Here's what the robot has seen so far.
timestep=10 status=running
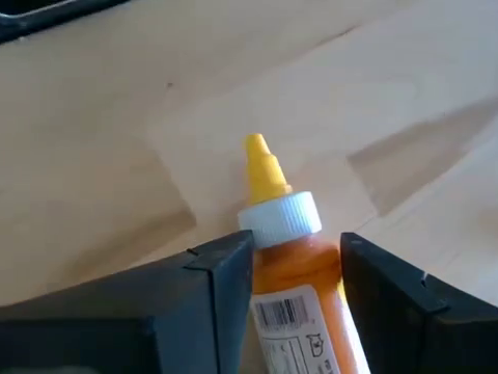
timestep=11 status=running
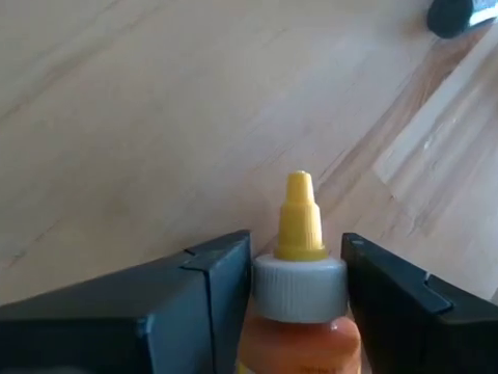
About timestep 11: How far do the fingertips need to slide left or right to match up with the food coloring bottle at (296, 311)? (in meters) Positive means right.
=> -0.003
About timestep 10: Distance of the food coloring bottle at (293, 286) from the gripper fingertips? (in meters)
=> 0.014
